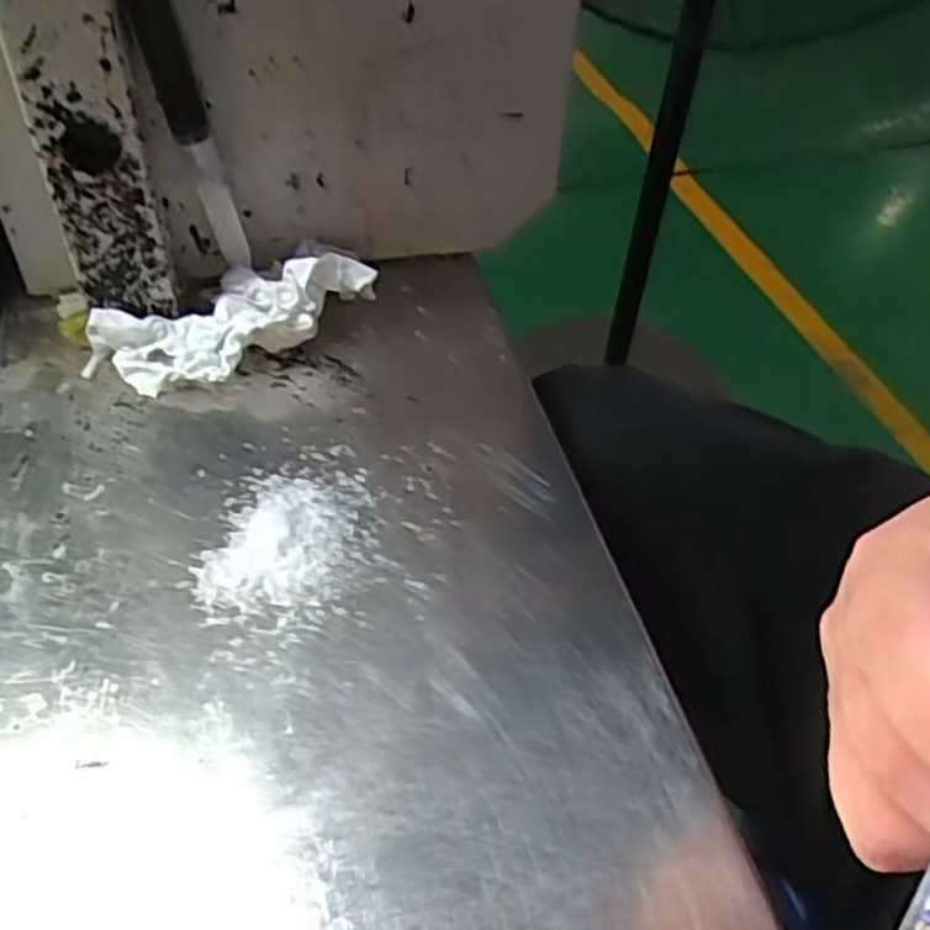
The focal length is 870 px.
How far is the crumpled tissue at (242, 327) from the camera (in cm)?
39.1
